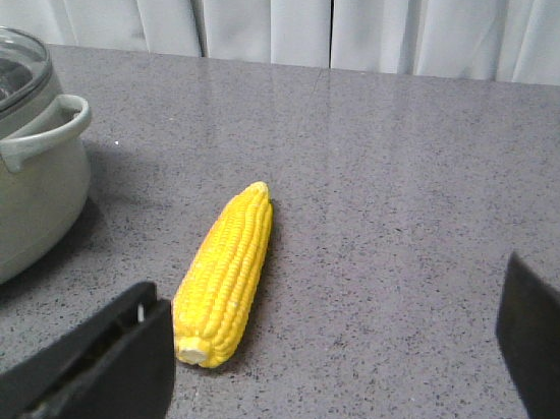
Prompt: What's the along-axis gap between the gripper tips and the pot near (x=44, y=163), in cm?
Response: About 24.2 centimetres.

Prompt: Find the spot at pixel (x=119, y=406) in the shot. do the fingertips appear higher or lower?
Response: The fingertips are higher in the shot.

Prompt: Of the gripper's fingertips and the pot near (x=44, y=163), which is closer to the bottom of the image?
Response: The gripper's fingertips are nearer the bottom of the image than the pot near (x=44, y=163).

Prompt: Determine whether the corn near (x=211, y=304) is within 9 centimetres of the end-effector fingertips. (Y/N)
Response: N

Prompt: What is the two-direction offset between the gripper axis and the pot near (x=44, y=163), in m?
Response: Shift 0.204 metres to the left and 0.047 metres down.

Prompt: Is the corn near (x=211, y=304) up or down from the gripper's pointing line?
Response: It's down.

